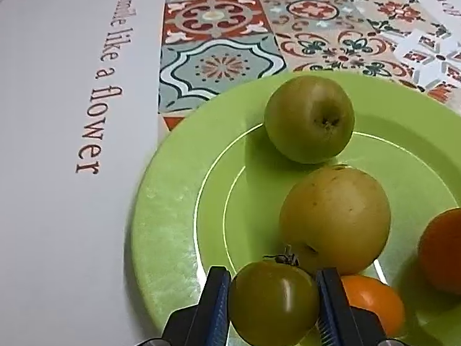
With the green plate at (165,231) as the reference, is the green tomato at (275,306) to its left or right in the image?
right
In this wrist-camera image, is the patterned runner at (277,8) closer to the camera than the green plate at (165,231) or farther from it?
farther
If the robot picked up the green plate at (165,231), would it need to carry it left or right to reach the green apple at (307,118)?
right
